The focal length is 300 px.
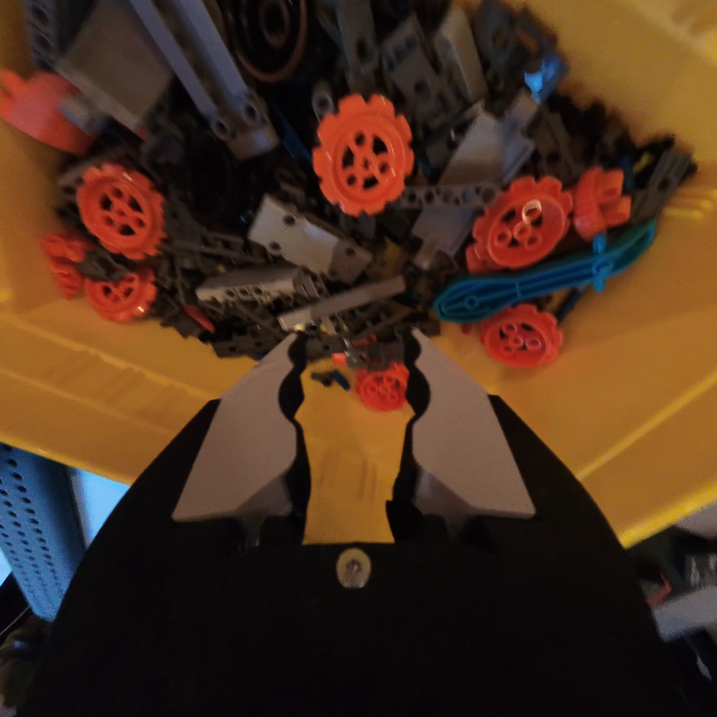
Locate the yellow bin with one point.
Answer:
[116, 388]

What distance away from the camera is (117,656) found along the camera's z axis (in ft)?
0.14

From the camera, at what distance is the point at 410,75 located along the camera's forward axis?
102 mm

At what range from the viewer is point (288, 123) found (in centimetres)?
11.9

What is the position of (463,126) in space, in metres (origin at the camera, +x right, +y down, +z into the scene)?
(0.041, -0.091, 0.118)

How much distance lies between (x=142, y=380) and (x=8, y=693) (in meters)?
1.41

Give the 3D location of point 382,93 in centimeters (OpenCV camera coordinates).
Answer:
(0.9, -9.7, 11.0)

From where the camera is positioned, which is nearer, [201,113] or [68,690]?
[68,690]

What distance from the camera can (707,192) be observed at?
118mm

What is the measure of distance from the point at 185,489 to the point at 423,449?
0.06 metres

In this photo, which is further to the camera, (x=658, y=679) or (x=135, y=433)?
(x=135, y=433)

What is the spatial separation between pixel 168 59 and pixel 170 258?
0.257ft

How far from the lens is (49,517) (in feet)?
1.06

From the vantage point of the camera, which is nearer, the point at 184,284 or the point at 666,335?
the point at 666,335

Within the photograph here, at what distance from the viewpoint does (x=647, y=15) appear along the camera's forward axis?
79mm

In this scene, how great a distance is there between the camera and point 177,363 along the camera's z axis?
0.17 m

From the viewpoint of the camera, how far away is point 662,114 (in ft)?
0.36

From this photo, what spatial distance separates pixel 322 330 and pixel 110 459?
4.74 inches
